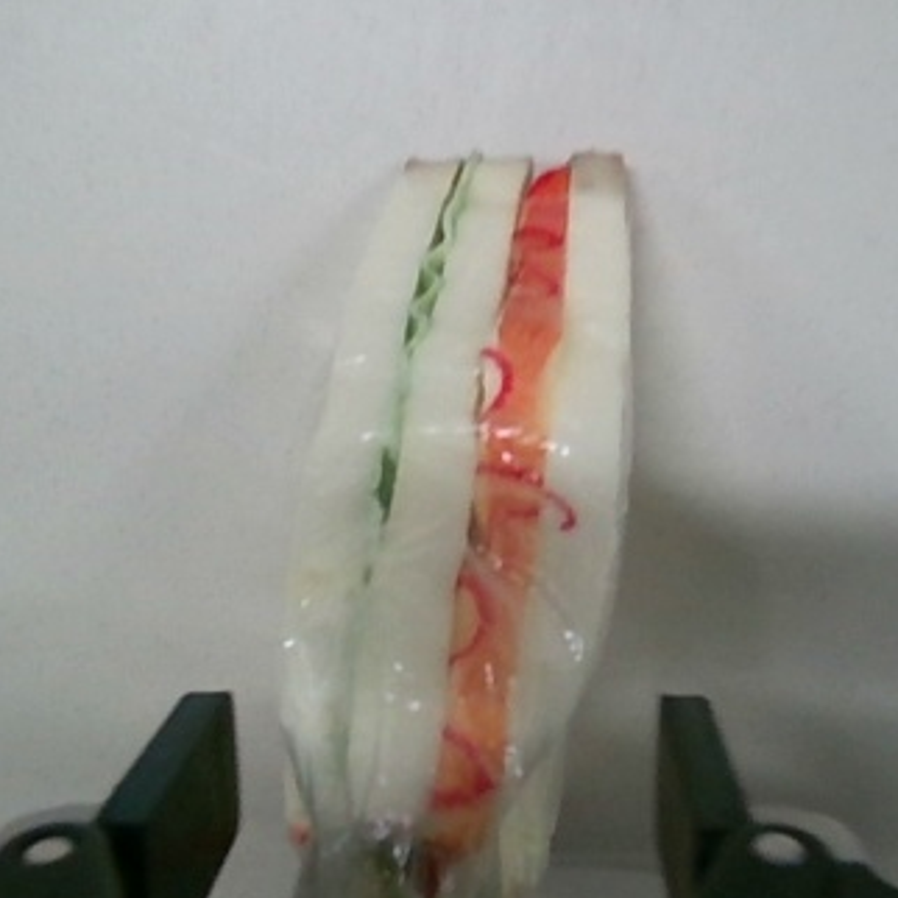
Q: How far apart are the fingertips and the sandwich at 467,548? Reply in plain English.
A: Measured at the fingertips, my distance to the sandwich at 467,548 is 3 cm.
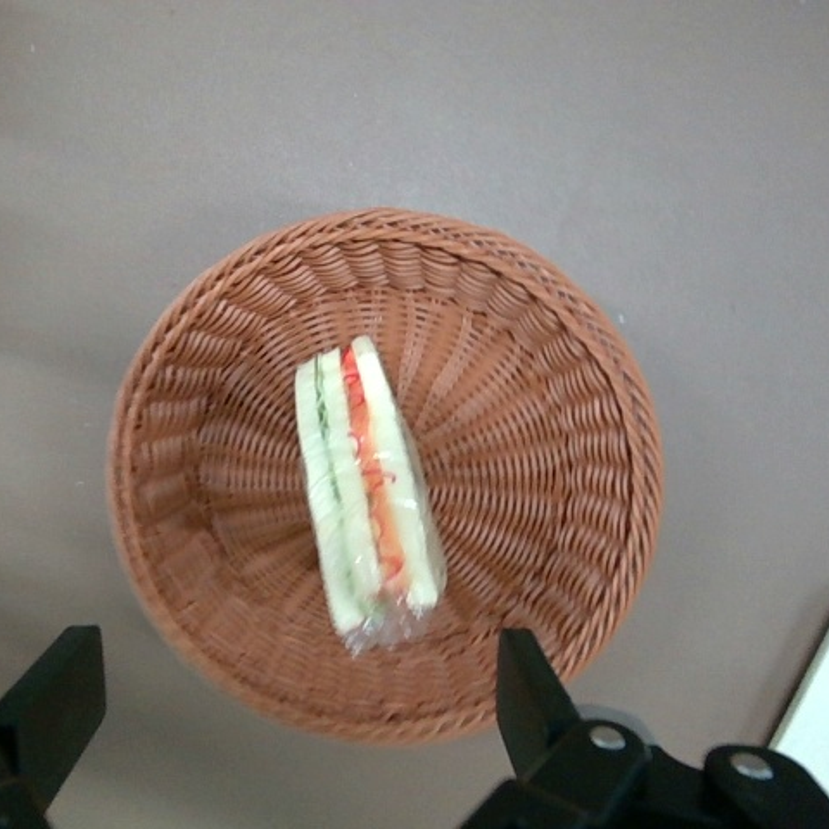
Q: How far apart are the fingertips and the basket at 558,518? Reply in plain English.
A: Measured at the fingertips, my distance to the basket at 558,518 is 26 cm.
